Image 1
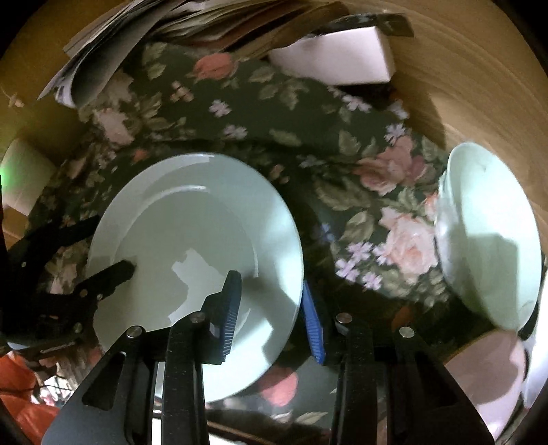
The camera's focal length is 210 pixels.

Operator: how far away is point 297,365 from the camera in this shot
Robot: Maybe 0.111 m.
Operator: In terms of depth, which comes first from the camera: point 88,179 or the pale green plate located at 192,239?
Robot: Looks like the pale green plate located at 192,239.
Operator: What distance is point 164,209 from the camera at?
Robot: About 0.158 m.
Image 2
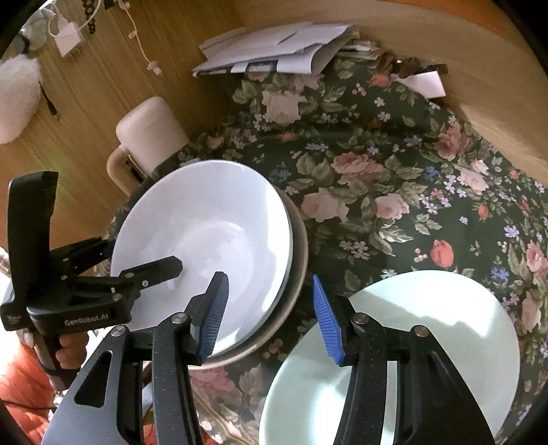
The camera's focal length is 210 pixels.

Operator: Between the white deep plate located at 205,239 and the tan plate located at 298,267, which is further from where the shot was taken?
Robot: I think the white deep plate.
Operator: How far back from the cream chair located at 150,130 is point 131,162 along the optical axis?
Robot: 0.038 m.
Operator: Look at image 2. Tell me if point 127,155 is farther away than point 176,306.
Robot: yes
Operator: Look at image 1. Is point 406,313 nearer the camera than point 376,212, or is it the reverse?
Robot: Point 406,313 is closer.
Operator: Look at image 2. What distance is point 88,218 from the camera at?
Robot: Maybe 0.241 m.
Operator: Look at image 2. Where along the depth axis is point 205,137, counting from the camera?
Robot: It's roughly 0.285 m from the lens.
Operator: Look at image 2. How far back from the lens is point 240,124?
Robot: About 0.297 m from the camera.
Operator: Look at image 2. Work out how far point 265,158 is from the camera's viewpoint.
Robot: 0.270 m.
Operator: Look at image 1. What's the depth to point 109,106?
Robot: It's 0.114 m away.
